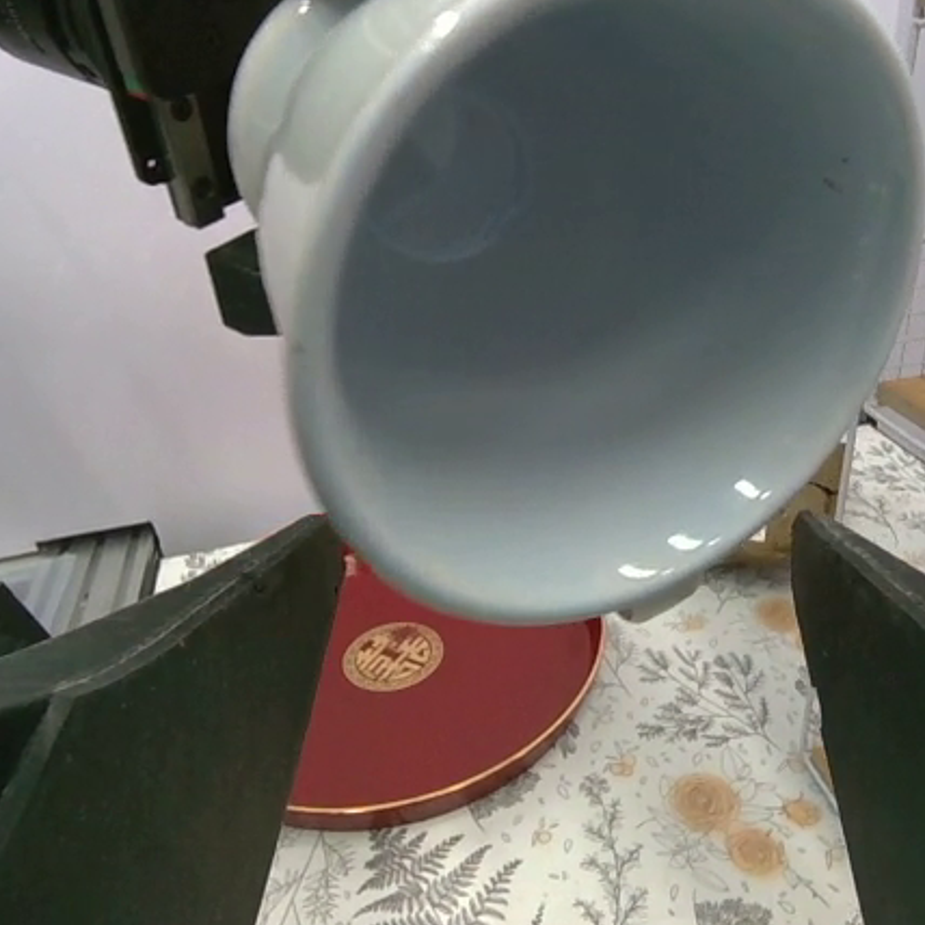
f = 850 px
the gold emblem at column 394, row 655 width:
70 millimetres
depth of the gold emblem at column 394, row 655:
603 millimetres
